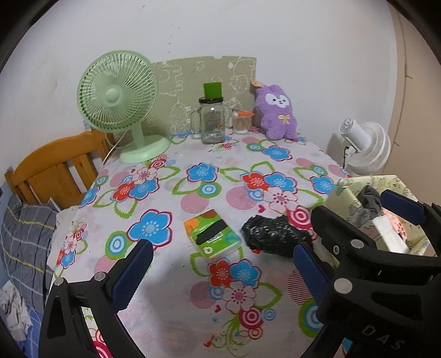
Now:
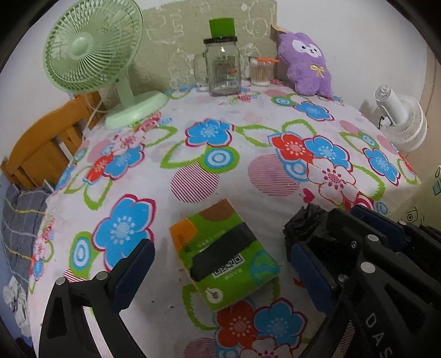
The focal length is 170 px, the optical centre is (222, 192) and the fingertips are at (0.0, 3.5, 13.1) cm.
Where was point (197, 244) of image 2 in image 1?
[199, 228]
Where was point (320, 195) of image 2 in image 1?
[269, 208]
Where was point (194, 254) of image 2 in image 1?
[197, 233]
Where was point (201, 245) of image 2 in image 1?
[201, 229]
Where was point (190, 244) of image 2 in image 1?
[195, 229]
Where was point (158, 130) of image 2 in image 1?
[166, 169]
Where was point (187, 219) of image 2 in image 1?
[193, 218]
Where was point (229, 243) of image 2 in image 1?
[215, 227]
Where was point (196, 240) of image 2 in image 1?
[199, 227]
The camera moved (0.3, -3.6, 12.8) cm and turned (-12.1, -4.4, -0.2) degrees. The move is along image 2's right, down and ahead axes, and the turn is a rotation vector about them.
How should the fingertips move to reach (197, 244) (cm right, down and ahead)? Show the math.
In image 1: (199, 228)
Lens distortion: small
Corrected for the turn = (199, 228) rotated by (12.1, 4.4, 0.2) degrees = (213, 191)
Parallax in y = 191 - 244 = -53 px
Pixels from centre = 191 - 192 = -1 px
Depth = (focal length × move down - pixels from centre × move ahead) / parallax = (170 × (-3.6) - (-1) × 12.8) / (-53) = (-612 - (-12.8)) / (-53) = -599.2 / (-53) = 11.3 cm
Right of the camera = (x - centre x) × depth / focal length = (197 - 222) × 11.3 / 170 = -1.7 cm
Down from the camera = (y - centre y) × depth / focal length = (244 - 192) × 11.3 / 170 = 3.5 cm
From the fingertips = (right, down, depth) - fingertips = (-1.7, 3.5, 11.3) - (0.0, 3.5, 13.1) = (-1.7, 0.0, -1.8) cm
Would closing now pinch that exact spot? yes
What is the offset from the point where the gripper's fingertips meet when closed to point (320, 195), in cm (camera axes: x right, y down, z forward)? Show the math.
In image 1: (269, 208)
Lens distortion: too large to triangulate
Estimated depth ≈ 15.7 cm
Right of the camera ≈ 10.3 cm
Down from the camera ≈ 0.3 cm
From the fingertips = (right, down, depth) - fingertips = (10.3, 0.3, 15.7) - (0.0, 3.5, 13.1) = (10.3, -3.2, 2.6) cm
Would closing now pinch that exact spot? no
